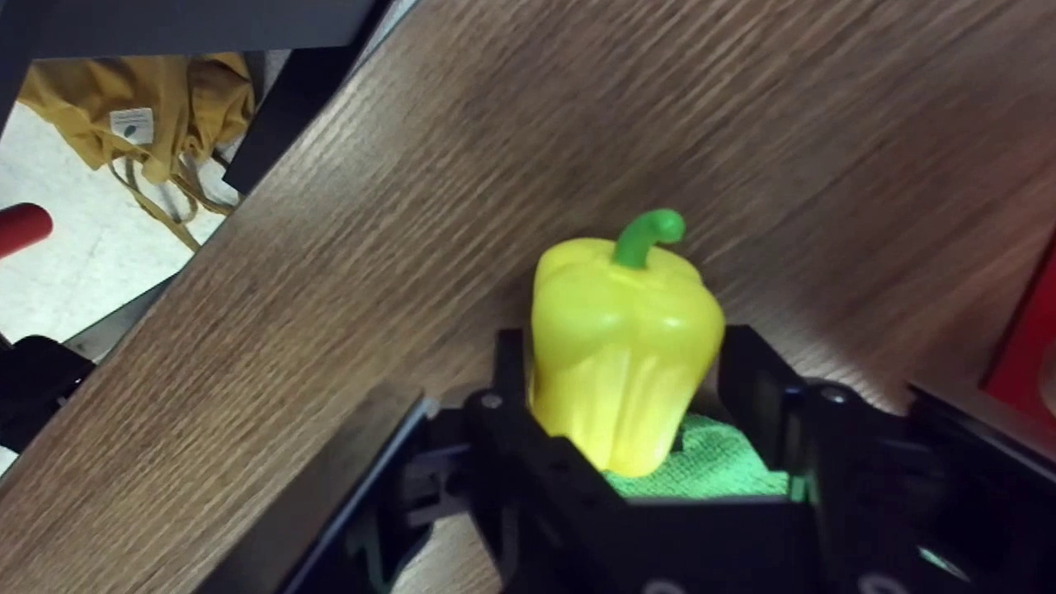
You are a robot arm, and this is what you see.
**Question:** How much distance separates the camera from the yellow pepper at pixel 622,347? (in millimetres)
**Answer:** about 147 mm

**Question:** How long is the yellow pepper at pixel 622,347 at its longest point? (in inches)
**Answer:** about 2.6 in

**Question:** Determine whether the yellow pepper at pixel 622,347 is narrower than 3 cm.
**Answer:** no

